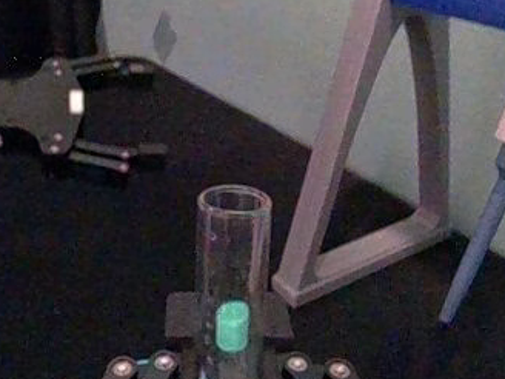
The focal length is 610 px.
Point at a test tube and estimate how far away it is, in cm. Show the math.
Location: (224, 342)
Edges: (201, 309), (263, 309)
Size in the image = 263 − 201 = 62 px
True size ≈ 1.4 cm
Distance = focal length × true size ÷ size in the image = 610 × 1.4 ÷ 62 = 13.8 cm
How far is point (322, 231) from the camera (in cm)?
39.7
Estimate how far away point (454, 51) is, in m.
0.465
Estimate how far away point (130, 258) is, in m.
0.457
